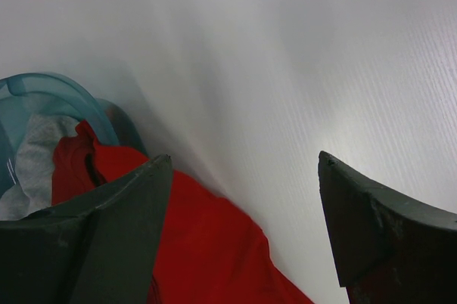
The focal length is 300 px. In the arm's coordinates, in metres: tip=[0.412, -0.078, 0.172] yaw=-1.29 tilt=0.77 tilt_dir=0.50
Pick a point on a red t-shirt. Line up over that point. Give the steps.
Red t-shirt: pixel (216, 259)
Going straight down, the gripper lands at: (276, 123)
Gap right in the picture ≈ -0.049 m
Gap up in the picture ≈ -0.121 m
Picture right, in the arm's axes = (cos(yaw), sin(yaw)) = (cos(-1.29), sin(-1.29)) = (0.277, -0.961)
Picture up, in the arm's axes = (-sin(yaw), cos(yaw)) = (0.961, 0.277)
Move = gap right * picture right + gap up * picture up = -0.049 * (0.277, -0.961) + (-0.121) * (0.961, 0.277) = (-0.130, 0.014) m
Goal = tip + move = (0.412, -0.078) + (-0.130, 0.014) = (0.282, -0.064) m
Distance to move = sqrt((-0.130)^2 + 0.014^2) = 0.131 m
Already lined up (within 0.02 m)? 0.131 >= 0.02, so no
